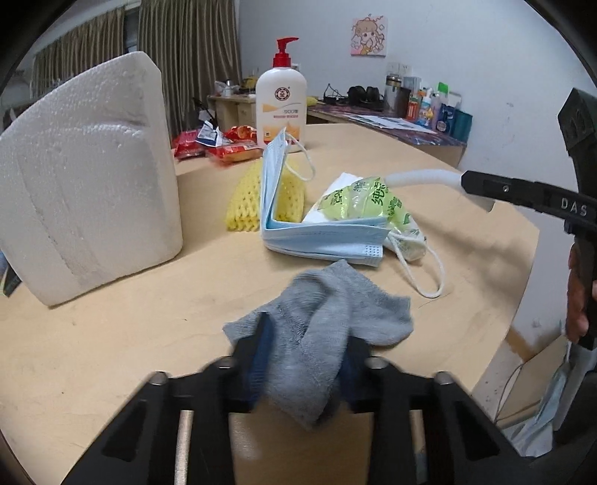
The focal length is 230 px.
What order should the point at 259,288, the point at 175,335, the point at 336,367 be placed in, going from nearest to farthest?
the point at 336,367 < the point at 175,335 < the point at 259,288

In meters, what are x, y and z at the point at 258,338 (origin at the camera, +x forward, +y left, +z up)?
(0.092, 0.018, -0.033)

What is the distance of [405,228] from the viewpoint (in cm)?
16.0

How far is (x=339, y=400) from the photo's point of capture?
0.100m

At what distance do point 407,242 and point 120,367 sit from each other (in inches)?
8.68

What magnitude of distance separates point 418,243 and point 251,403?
0.154 metres

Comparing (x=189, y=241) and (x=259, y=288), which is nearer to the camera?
(x=259, y=288)

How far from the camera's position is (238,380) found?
0.230ft

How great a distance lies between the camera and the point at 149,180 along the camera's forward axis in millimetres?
121

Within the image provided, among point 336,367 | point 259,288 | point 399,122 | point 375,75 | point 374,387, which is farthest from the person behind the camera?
point 375,75

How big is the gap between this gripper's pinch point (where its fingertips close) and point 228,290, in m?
0.056

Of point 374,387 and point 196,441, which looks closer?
point 196,441

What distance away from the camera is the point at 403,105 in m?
0.870

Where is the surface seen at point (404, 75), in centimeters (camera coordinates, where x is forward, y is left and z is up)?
(84.0, -56.2, 99.4)

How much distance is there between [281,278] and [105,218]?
5.41 inches

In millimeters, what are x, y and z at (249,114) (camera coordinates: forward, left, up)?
(1421, 373, 1069)

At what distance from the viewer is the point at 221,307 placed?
0.142m

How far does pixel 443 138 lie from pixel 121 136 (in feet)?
3.096

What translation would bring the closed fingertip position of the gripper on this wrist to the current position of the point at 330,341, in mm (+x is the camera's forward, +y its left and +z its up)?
(-30, -14, -3)

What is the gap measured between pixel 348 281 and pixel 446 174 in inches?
4.89

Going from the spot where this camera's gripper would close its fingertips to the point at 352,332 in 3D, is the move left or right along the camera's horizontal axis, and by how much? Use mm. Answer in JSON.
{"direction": "right", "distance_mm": 29}

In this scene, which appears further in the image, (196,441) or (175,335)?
(175,335)

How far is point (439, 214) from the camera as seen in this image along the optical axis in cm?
23.9

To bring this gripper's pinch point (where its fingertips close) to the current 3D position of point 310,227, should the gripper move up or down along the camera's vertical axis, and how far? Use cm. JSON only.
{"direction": "up", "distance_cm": 5.5}

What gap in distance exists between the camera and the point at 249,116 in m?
1.438

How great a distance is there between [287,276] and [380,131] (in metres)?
0.627

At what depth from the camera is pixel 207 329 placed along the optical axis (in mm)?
130
